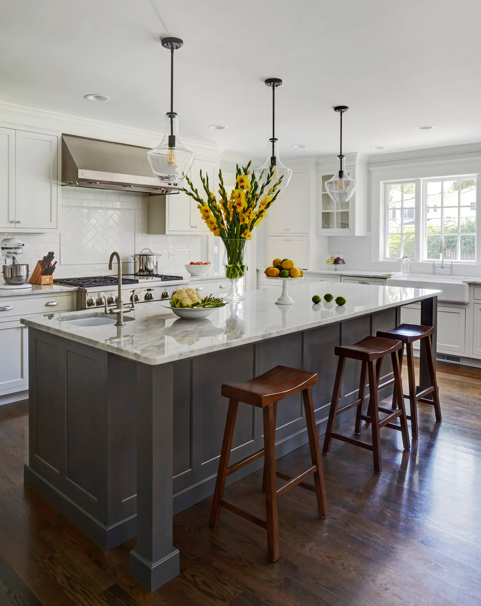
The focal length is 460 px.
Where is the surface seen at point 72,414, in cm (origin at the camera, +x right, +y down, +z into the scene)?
(-80, 54, 221)

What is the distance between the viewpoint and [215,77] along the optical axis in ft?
11.2

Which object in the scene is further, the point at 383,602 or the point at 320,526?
the point at 320,526

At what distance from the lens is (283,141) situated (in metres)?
5.54

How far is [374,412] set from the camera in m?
2.68

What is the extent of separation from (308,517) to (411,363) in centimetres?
138

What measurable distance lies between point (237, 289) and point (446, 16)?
6.51 ft

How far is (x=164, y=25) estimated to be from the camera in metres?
2.62

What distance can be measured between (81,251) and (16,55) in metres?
2.19

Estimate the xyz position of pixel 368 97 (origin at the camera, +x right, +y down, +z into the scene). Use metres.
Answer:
(1.07, -1.72, 3.87)

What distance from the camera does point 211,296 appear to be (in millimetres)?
2637

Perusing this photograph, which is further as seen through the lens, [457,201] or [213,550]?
[457,201]

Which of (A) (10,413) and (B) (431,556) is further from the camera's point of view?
(A) (10,413)

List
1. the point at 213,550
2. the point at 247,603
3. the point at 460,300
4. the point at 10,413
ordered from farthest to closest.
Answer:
the point at 460,300 > the point at 10,413 > the point at 213,550 > the point at 247,603

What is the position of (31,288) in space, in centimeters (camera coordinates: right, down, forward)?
(-183, -13, 402)

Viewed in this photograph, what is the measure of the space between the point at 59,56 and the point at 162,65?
2.23 feet

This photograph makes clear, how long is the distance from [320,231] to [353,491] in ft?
15.6

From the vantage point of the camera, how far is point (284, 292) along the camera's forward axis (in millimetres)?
3084

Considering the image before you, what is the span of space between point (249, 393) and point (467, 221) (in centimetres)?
504

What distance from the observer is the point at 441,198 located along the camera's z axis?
6.06 meters

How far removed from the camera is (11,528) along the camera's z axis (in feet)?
7.11

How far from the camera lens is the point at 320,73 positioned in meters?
3.31

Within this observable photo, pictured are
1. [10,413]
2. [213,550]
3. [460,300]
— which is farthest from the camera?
[460,300]
